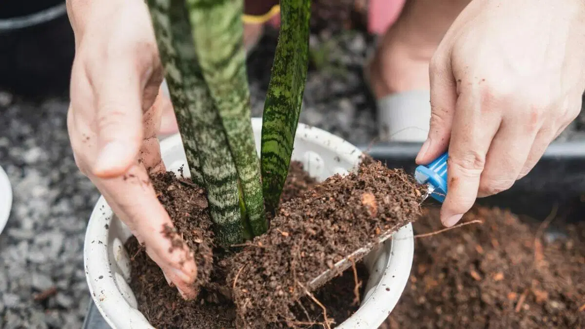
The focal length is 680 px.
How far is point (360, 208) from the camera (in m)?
0.379
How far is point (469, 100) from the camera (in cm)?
40.2
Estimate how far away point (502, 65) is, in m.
0.405
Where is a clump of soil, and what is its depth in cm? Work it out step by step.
Position in the image: (317, 239)
Endpoints: (236, 302), (404, 172)
Size in the image = √((404 − 236)² + (302 − 172)²) = 212 px
Physical size ≈ 11.9 cm
Depth = focal length × physical size ÷ size in the image = 680 × 11.9 ÷ 212 = 38.2 cm
